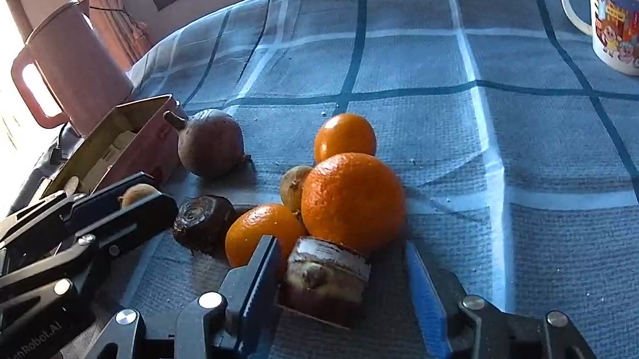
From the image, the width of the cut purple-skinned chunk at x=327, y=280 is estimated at 3 centimetres.
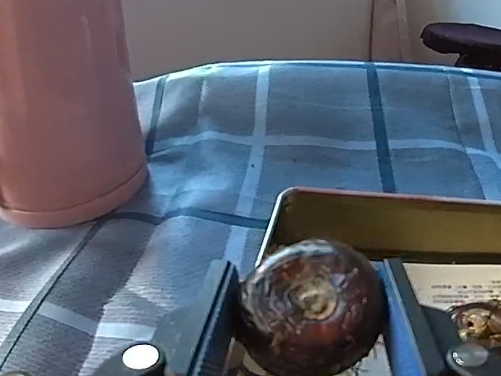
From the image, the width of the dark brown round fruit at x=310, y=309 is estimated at 4 centimetres.
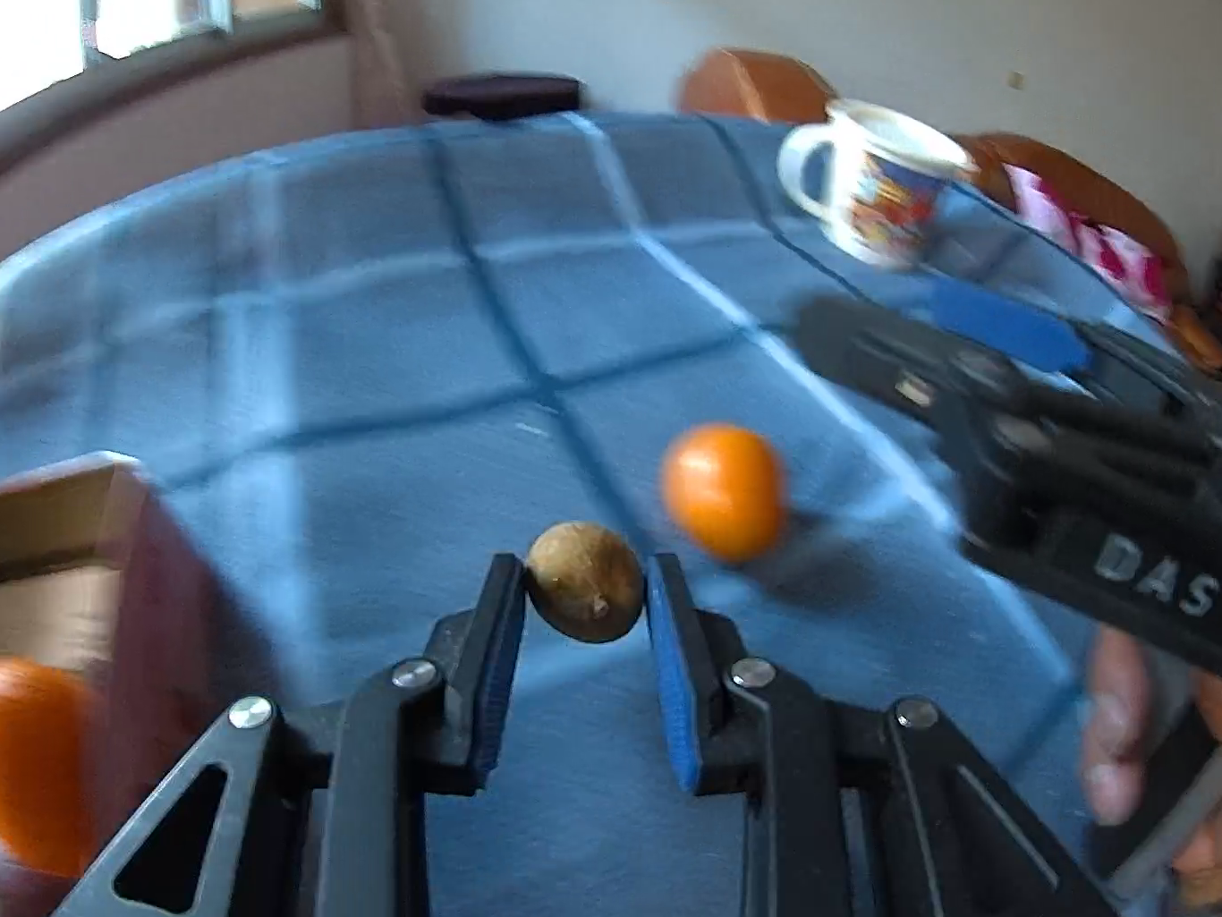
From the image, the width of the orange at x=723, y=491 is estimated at 4 centimetres.
